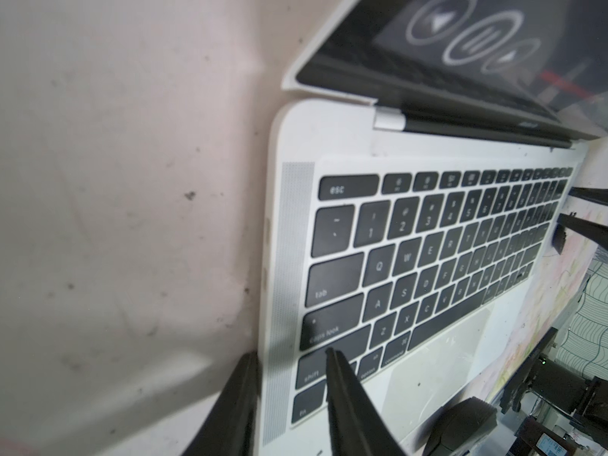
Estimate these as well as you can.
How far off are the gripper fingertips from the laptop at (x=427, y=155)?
It's 89mm.

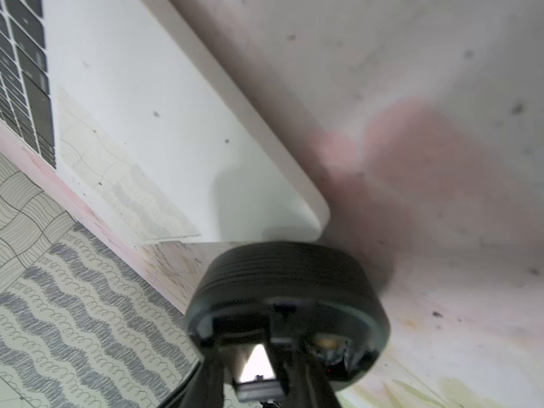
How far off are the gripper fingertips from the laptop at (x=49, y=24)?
It's 114mm.

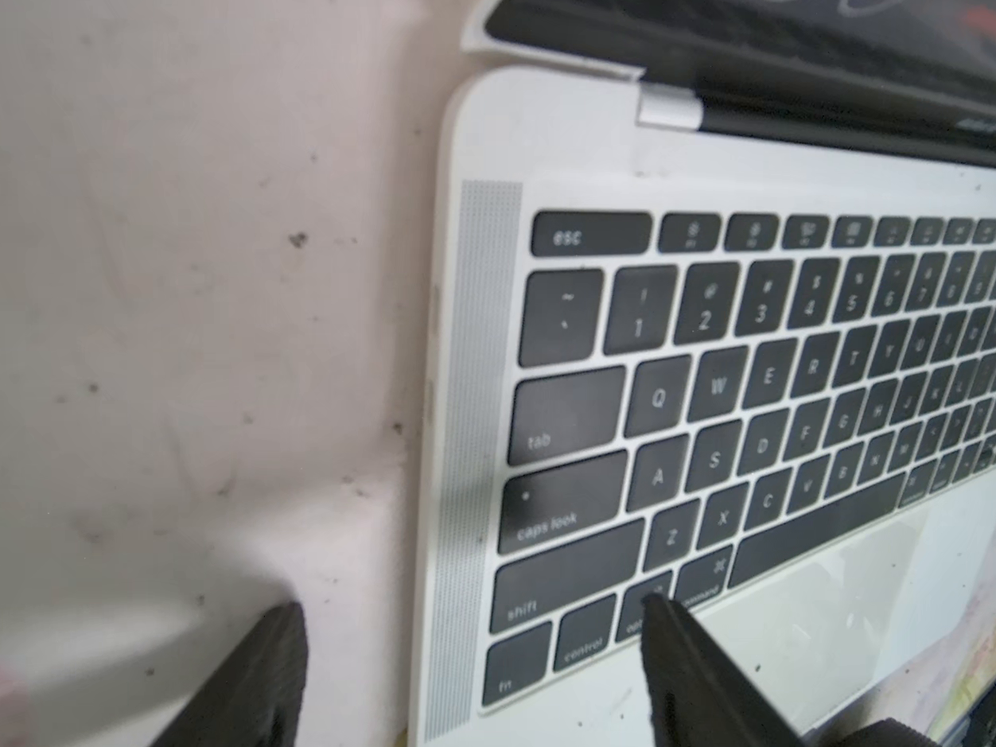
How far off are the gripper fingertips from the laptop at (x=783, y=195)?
It's 99mm.

